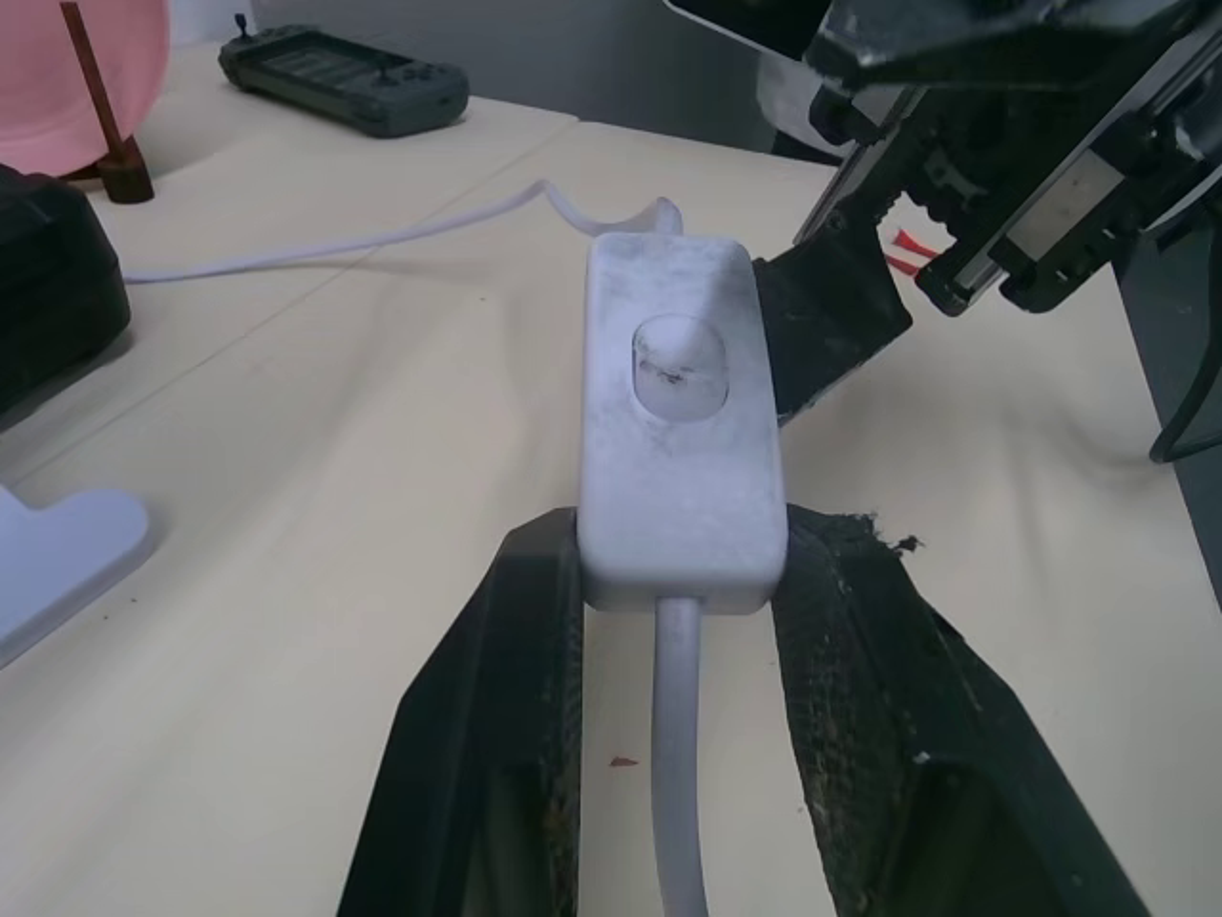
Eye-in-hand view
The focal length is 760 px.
Can you estimate how wide the white switch seen at (678, 409) actually is? Reply in plain English.
Answer: I'd put it at 0.9 inches.
